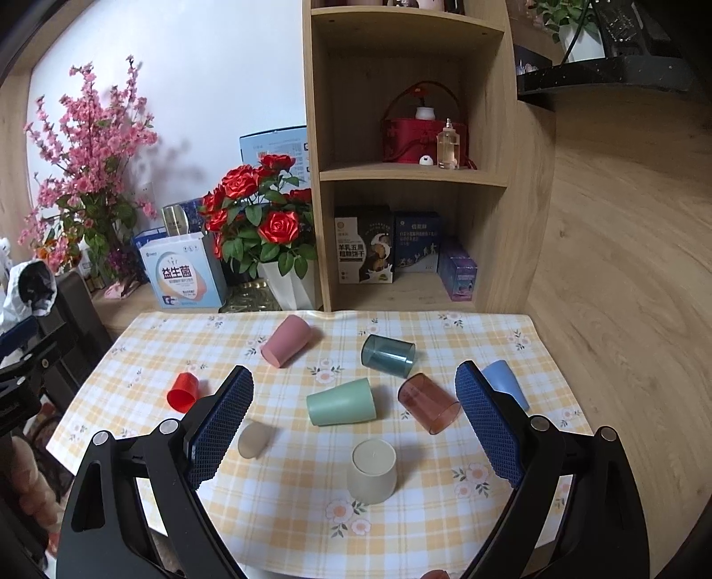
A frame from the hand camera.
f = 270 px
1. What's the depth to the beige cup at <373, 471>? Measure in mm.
262 millimetres
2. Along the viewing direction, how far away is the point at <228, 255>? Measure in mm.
528 millimetres
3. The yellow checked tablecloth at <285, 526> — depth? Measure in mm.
273 millimetres
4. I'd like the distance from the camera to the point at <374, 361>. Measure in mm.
512 millimetres
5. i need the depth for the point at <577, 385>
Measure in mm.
404 millimetres
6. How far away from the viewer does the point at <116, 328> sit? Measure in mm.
732 millimetres
